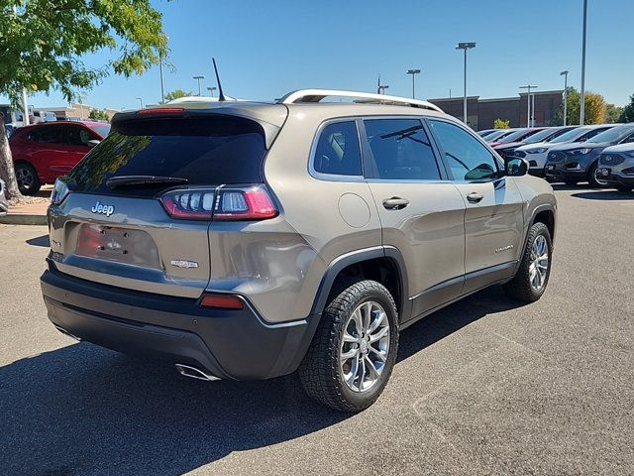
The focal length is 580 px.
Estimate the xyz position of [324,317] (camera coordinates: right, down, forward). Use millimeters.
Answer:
(40, 433, 3125)

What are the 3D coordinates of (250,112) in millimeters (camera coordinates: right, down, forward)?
(-355, -665, 3059)

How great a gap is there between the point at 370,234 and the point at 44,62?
931 cm

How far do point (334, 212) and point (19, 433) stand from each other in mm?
2133

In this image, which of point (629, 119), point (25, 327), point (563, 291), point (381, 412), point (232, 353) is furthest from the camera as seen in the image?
point (629, 119)

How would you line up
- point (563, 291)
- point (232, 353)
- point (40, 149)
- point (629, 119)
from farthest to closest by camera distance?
point (629, 119)
point (40, 149)
point (563, 291)
point (232, 353)

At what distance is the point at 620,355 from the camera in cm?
414

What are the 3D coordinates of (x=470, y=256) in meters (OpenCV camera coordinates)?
(1.16, 0.14, 4.36)

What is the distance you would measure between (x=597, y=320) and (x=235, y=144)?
11.8ft

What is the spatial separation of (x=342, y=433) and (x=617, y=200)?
1176 cm

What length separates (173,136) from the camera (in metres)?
3.19

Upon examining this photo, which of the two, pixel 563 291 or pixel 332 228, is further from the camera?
pixel 563 291

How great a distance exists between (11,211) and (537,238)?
30.6ft

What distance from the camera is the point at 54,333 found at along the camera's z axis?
15.6ft

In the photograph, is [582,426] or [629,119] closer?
[582,426]

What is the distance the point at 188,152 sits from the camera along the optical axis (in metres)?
3.05

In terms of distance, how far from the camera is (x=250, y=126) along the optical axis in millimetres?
3023

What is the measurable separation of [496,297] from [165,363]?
3756mm

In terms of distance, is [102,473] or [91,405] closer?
[102,473]

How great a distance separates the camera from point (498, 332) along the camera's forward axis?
15.4 ft

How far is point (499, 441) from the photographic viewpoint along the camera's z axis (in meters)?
3.05

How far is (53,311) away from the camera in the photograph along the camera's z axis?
134 inches

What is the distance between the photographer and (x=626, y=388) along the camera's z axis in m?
3.62
